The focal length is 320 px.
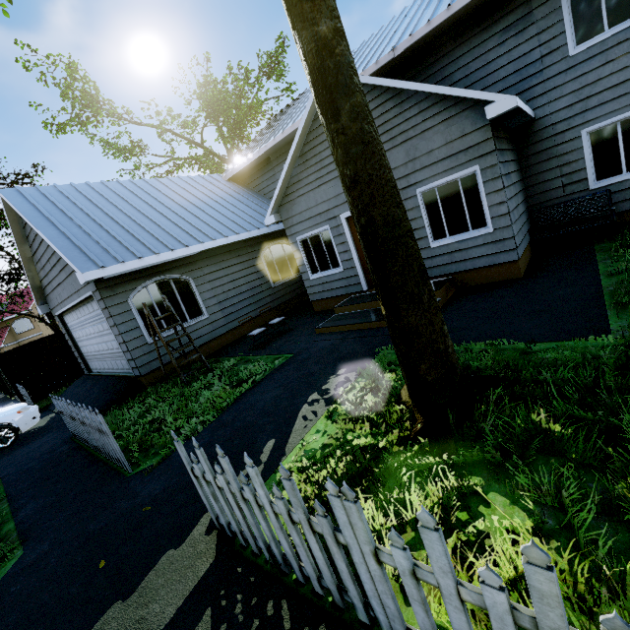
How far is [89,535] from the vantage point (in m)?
3.74

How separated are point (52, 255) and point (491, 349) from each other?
11512mm

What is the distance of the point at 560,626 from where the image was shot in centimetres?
110

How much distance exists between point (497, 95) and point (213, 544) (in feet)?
25.9

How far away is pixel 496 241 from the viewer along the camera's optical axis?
6.75 metres

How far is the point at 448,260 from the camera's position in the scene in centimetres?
748

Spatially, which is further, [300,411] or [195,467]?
[300,411]

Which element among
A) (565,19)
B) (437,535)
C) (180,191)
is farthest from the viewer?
(180,191)

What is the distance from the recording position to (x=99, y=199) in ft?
33.3

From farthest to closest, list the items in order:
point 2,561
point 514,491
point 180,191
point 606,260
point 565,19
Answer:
point 180,191 → point 565,19 → point 606,260 → point 2,561 → point 514,491

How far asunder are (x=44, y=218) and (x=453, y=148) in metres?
10.5

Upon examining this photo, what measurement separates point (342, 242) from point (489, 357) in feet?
19.0

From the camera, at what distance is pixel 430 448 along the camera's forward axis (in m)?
3.03

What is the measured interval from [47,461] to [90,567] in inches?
181

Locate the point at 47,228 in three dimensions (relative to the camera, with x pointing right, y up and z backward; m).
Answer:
(-7.05, 2.27, -8.30)

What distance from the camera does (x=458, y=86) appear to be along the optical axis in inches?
336

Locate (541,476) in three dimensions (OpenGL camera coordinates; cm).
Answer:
(163, -116, -227)

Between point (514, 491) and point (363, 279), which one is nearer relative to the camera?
point (514, 491)

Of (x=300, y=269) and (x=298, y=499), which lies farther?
(x=300, y=269)

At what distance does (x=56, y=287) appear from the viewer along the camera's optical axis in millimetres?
10375

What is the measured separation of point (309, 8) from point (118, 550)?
5.52m

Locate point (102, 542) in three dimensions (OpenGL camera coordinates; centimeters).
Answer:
(-239, -256, -354)

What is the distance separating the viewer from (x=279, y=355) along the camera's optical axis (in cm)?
755
